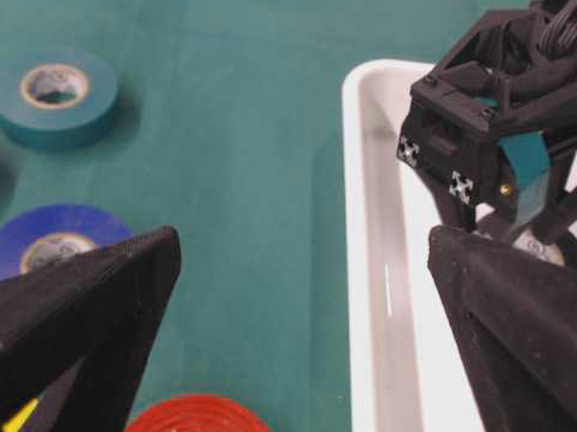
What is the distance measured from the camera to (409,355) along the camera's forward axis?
1.261 ft

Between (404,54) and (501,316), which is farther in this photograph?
(404,54)

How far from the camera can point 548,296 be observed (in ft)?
0.34

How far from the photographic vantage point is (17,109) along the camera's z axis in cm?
43.1

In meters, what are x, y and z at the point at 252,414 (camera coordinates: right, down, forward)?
(-0.015, 0.086, 0.339)

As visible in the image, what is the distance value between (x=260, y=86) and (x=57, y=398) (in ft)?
1.27

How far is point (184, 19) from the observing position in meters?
0.53

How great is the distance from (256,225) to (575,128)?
0.18 metres

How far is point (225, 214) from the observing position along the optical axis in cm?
42.7

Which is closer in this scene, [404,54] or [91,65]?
[91,65]

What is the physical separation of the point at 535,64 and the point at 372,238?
131 millimetres

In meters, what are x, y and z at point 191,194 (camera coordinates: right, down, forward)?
(-0.053, -0.012, 0.433)

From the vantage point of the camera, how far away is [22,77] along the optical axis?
1.462 feet

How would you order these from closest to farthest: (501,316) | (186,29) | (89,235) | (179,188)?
(501,316) < (89,235) < (179,188) < (186,29)

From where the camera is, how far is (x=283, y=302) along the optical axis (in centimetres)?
39.6

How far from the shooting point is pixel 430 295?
0.41 meters

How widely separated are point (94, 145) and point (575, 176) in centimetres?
28.8

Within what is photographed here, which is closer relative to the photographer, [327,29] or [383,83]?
[383,83]

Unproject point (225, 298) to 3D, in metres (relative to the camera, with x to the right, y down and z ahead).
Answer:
(-0.032, 0.041, 0.394)

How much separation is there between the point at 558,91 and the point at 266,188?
0.20 meters

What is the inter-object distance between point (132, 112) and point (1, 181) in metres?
0.09

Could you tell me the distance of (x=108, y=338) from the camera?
0.13 m

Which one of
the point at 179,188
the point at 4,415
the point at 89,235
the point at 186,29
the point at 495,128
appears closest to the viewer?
the point at 4,415
